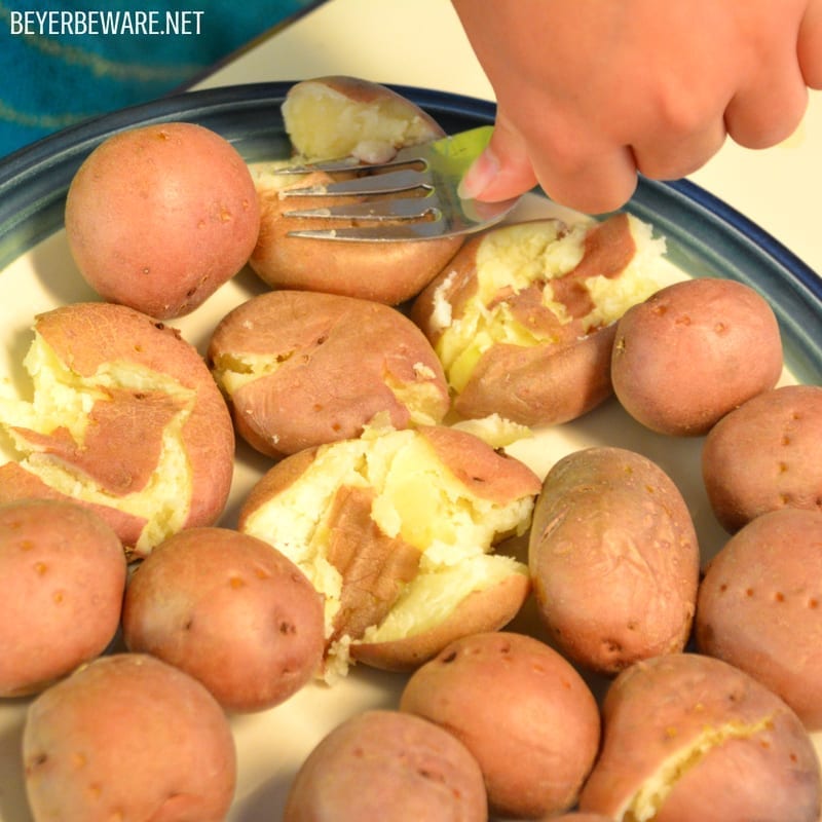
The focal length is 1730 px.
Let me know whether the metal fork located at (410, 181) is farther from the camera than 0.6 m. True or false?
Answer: False.
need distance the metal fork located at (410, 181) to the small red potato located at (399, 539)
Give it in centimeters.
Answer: 10.2
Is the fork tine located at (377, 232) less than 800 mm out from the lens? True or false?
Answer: True.
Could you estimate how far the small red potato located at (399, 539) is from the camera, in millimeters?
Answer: 404
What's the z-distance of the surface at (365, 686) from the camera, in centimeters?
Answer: 39.4
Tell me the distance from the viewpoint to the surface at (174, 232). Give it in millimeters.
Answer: 417
